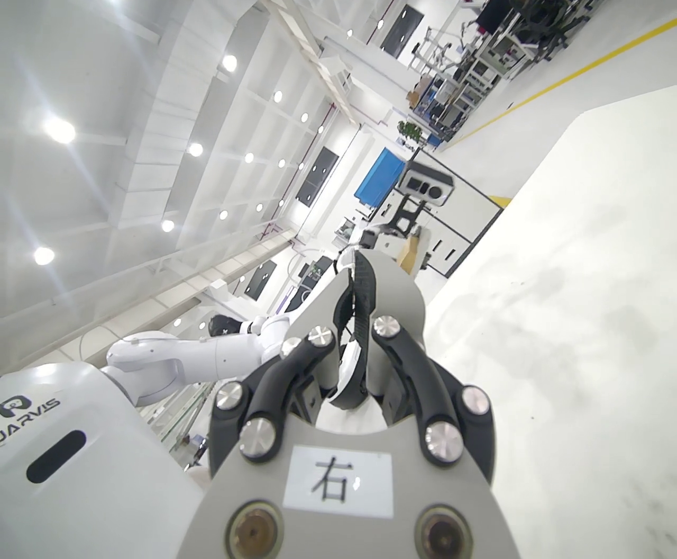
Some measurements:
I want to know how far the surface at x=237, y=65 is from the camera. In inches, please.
130.2

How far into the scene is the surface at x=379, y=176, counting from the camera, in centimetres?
223.0

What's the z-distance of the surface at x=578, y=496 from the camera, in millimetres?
174

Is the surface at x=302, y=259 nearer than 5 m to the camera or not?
no

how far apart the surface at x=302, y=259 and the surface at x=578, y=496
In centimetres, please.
634.1

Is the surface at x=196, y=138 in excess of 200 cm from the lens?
yes

